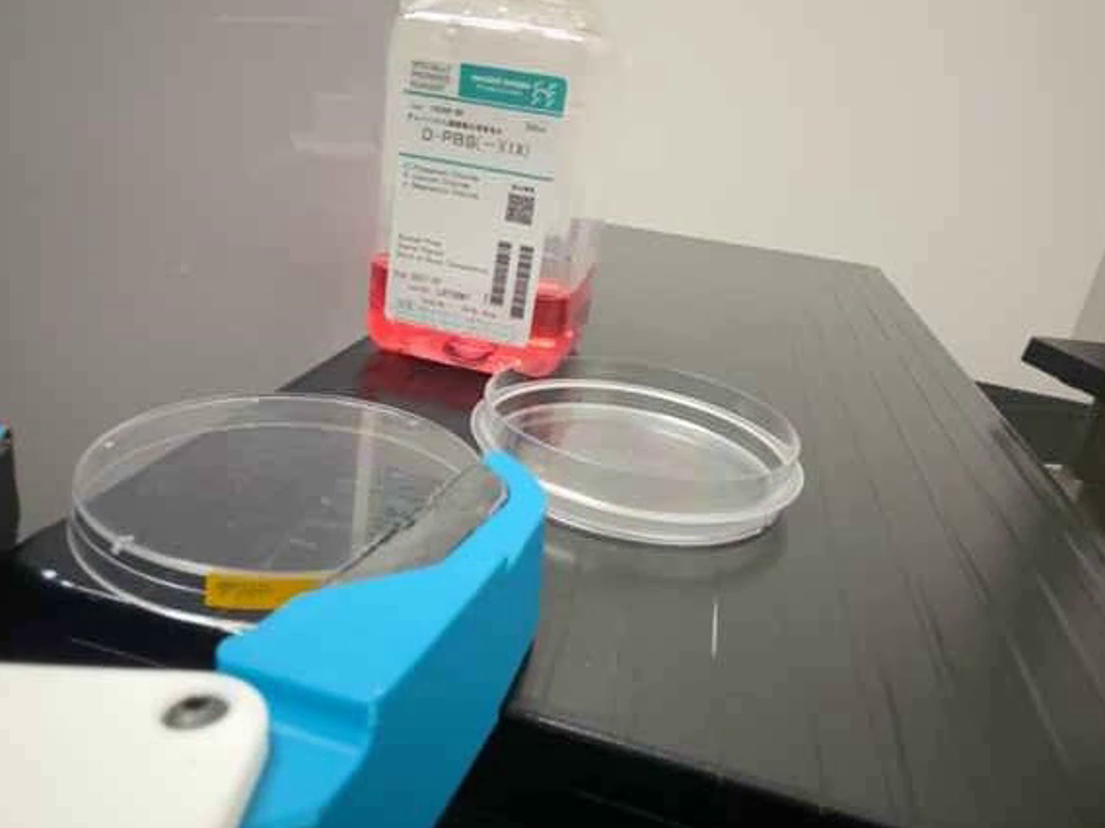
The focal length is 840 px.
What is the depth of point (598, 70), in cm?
27.2
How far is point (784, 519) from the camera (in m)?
0.230
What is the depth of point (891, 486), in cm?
25.9
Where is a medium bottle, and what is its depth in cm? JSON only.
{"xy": [483, 261], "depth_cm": 29.2}
